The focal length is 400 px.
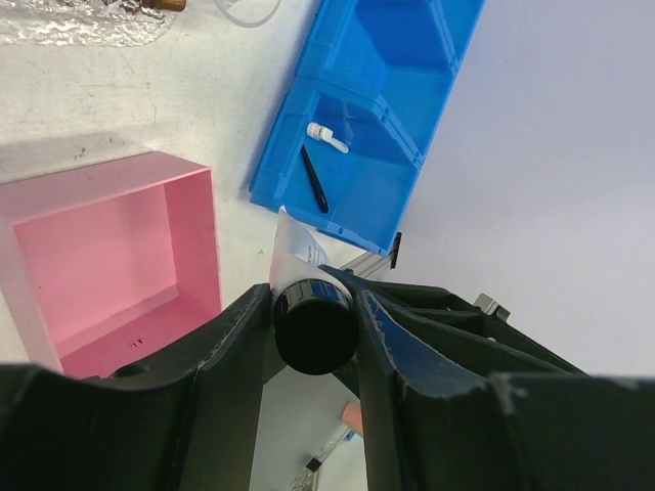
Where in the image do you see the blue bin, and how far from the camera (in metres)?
(409, 61), 0.608 metres

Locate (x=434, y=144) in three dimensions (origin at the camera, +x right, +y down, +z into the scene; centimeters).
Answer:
(22.5, -21.7, 82.7)

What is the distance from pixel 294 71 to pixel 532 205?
52.4cm

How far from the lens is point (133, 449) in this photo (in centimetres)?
5.2

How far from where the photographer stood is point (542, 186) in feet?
2.41

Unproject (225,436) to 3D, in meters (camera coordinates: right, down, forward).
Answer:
(-0.021, 0.040, 0.085)

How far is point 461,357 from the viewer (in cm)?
14.6

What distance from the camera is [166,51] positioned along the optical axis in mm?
343

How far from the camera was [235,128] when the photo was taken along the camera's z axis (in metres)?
0.44

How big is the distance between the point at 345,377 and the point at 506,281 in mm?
761

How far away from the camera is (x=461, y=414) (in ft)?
0.13

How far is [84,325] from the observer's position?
0.36 meters

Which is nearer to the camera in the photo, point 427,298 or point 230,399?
point 230,399

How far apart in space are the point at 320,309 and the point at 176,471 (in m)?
0.07

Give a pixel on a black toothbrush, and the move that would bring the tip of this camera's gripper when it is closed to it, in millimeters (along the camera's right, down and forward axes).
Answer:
(314, 179), offset (-10, -117, 420)

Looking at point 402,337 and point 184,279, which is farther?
point 184,279

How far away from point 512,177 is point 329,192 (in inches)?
14.91

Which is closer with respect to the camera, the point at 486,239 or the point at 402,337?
the point at 402,337

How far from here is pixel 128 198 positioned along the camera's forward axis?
35.4 cm
